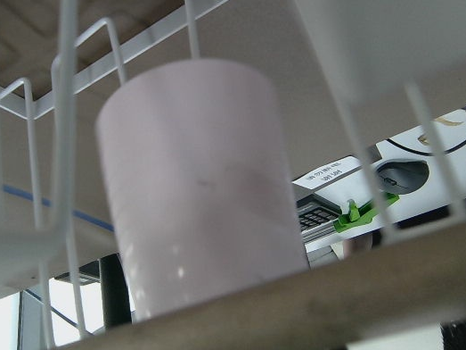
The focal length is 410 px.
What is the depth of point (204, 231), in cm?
11.1
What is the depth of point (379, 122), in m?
0.365
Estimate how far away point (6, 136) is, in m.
0.290
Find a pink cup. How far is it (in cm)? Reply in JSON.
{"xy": [195, 188], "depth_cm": 11.5}
